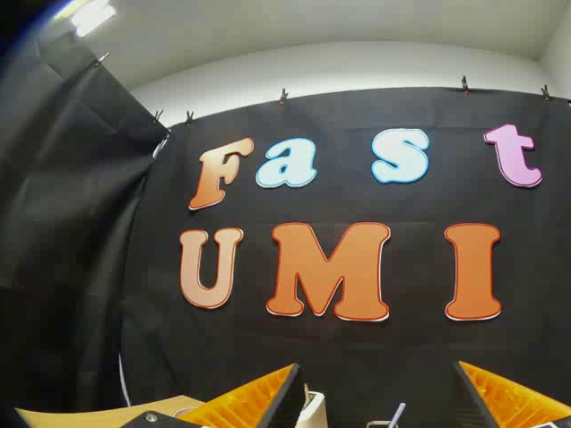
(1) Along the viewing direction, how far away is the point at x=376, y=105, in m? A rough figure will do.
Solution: 1.07m
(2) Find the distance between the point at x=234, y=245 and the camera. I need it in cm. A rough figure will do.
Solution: 98cm
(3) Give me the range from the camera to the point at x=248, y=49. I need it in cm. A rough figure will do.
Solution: 206cm
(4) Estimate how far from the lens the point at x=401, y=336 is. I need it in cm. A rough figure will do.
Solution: 64cm
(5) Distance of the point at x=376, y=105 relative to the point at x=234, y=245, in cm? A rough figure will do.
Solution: 81cm
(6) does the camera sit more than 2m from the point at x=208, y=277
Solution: No
